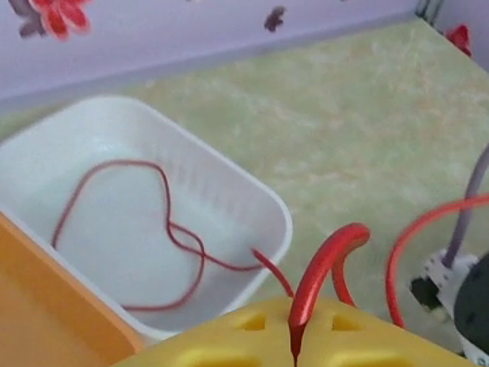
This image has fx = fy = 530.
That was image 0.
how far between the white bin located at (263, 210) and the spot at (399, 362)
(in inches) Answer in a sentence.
The 3D distance between the white bin located at (263, 210) and the spot at (399, 362) comes to 16 inches.
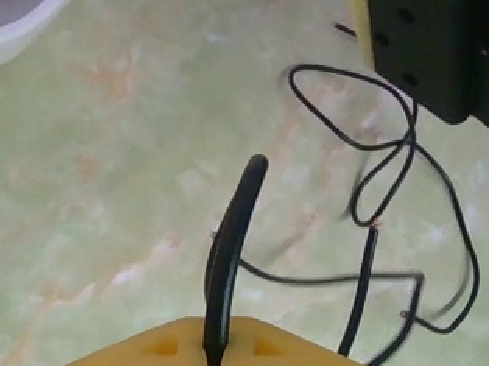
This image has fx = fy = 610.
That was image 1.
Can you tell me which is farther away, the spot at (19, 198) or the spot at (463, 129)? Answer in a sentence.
Ranking the spot at (19, 198) and the spot at (463, 129) by depth, the farther comes out as the spot at (463, 129).
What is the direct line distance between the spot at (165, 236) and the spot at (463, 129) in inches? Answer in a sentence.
Going straight from the spot at (165, 236) to the spot at (463, 129) covers 9 inches.
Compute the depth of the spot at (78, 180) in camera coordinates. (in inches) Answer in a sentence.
The distance from the camera to the spot at (78, 180) is 12 inches.
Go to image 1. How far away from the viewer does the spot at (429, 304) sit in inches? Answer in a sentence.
The spot at (429, 304) appears at a camera distance of 15 inches.
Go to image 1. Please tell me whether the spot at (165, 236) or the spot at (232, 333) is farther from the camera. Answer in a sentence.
Seen from the camera, of the spot at (165, 236) and the spot at (232, 333) the further one is the spot at (165, 236).
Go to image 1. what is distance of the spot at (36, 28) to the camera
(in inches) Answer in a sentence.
The spot at (36, 28) is at a depth of 10 inches.
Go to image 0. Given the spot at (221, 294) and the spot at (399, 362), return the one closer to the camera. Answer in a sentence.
When the spot at (221, 294) and the spot at (399, 362) are compared by distance to the camera, the closer is the spot at (399, 362).
